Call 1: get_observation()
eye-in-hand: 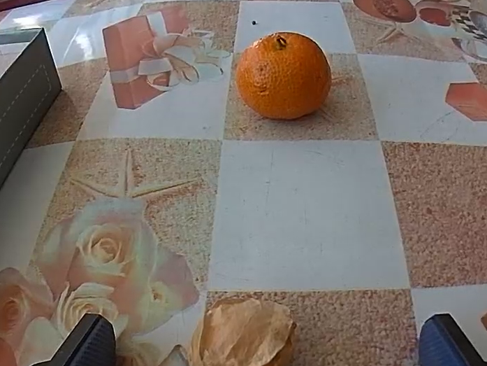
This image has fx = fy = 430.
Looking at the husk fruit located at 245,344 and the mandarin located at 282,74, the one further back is the mandarin.
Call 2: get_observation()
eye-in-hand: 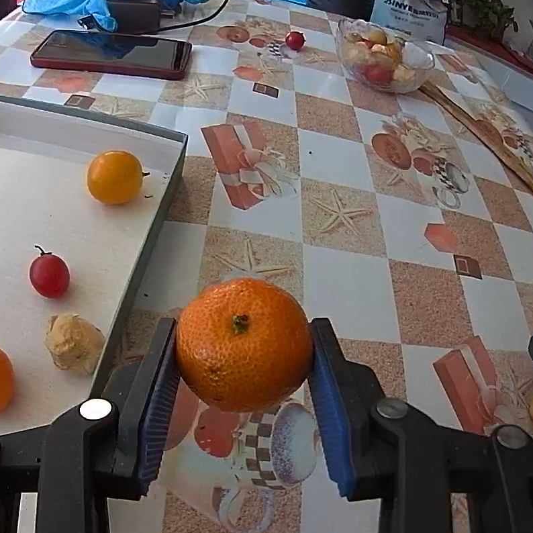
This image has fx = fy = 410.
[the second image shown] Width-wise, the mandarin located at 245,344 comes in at 3.6 cm.
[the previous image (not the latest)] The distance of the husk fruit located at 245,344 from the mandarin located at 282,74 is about 10.0 cm.
